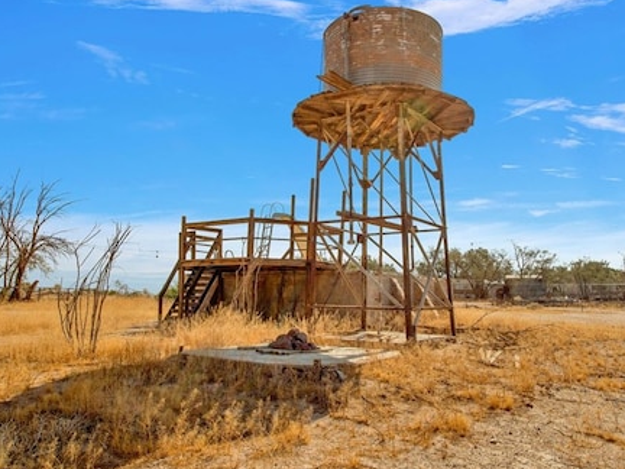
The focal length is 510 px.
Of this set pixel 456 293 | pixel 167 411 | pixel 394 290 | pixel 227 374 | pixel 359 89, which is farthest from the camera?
pixel 456 293

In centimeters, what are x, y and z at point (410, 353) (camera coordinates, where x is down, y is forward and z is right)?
(216, 907, 177)

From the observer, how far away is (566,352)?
10754 mm

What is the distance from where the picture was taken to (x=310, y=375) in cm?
720

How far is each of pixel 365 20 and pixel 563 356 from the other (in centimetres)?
819

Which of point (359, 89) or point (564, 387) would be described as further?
point (359, 89)

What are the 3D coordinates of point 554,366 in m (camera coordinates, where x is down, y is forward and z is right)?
(2.45, 9.25, 4.49)

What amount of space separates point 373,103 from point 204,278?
8066mm

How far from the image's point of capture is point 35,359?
27.8ft

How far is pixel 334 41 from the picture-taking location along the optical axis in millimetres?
11657

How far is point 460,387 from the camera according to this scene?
287 inches

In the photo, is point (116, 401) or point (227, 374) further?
point (227, 374)

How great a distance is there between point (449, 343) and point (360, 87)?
5872mm

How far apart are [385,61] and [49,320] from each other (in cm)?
1193

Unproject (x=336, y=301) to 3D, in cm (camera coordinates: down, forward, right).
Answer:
(197, 1470, 70)

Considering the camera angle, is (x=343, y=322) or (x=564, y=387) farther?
(x=343, y=322)

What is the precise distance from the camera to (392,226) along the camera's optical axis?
1153cm

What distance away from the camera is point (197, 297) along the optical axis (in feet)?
52.3

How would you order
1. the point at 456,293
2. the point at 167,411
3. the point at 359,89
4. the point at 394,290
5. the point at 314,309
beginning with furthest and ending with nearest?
the point at 456,293
the point at 394,290
the point at 314,309
the point at 359,89
the point at 167,411

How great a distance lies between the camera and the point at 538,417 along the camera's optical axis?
6021 millimetres

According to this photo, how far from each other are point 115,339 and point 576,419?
8.37m

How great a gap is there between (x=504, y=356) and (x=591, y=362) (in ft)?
5.12

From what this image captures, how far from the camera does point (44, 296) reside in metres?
32.8
